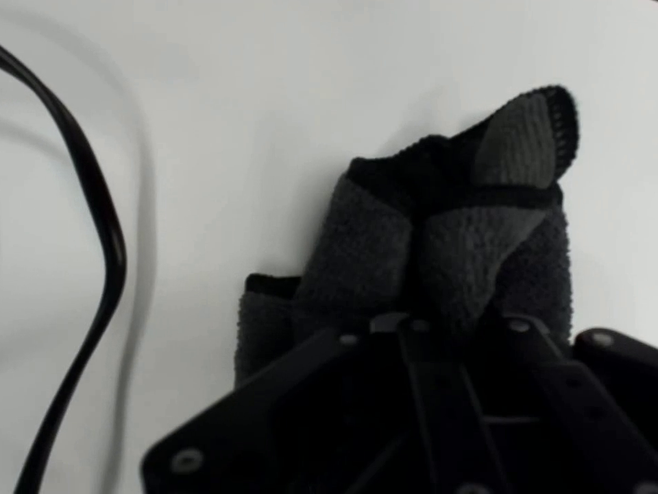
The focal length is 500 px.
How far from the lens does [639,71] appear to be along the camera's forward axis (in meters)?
0.198

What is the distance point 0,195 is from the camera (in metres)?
0.193

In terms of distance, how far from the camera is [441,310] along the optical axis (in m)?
0.133

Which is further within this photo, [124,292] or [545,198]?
[124,292]

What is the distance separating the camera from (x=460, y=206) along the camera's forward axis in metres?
0.136

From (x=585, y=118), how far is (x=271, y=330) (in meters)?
0.145

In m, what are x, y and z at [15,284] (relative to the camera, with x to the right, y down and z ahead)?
(-0.114, 0.014, 0.187)

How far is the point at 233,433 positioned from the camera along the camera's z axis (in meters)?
0.090

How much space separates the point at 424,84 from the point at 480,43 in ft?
0.095

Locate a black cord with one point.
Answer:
[116, 254]

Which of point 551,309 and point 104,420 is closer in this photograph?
point 551,309

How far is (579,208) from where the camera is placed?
0.613ft

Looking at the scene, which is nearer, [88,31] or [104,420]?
[104,420]

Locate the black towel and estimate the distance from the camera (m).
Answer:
(452, 241), 0.135 m

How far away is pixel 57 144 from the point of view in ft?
0.642

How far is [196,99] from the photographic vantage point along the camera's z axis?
19.6cm

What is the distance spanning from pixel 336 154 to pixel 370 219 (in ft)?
0.162

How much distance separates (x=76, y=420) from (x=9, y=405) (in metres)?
0.024

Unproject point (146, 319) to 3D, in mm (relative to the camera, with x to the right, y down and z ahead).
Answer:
(-65, 26, 182)
